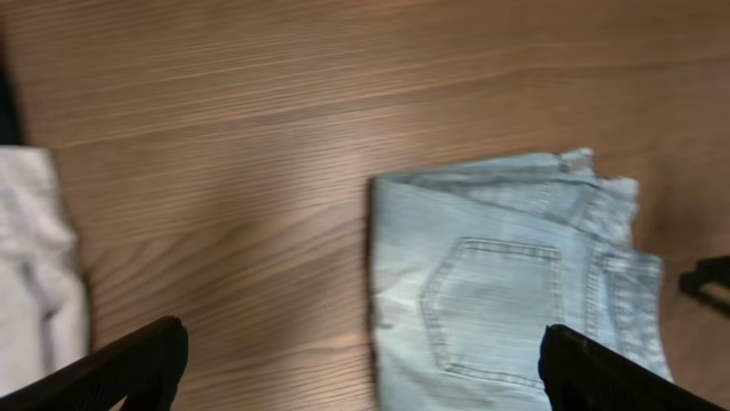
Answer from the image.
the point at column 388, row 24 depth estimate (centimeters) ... 35.6
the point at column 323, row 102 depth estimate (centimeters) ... 34.4
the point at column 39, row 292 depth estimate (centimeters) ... 27.4
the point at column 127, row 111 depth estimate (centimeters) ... 31.3
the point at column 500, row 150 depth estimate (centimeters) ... 37.6
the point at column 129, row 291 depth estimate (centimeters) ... 31.1
